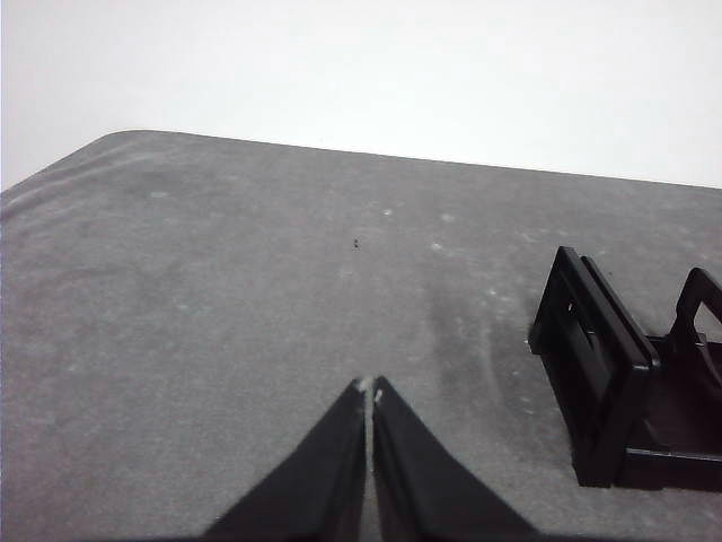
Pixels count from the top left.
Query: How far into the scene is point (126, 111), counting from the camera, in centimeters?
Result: 69.9 cm
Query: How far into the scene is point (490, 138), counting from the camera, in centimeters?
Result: 69.2 cm
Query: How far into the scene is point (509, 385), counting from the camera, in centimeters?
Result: 32.5 cm
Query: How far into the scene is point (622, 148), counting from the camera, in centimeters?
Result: 69.0 cm
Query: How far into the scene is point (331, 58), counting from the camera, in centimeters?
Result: 65.3 cm
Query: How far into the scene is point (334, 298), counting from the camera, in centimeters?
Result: 39.4 cm
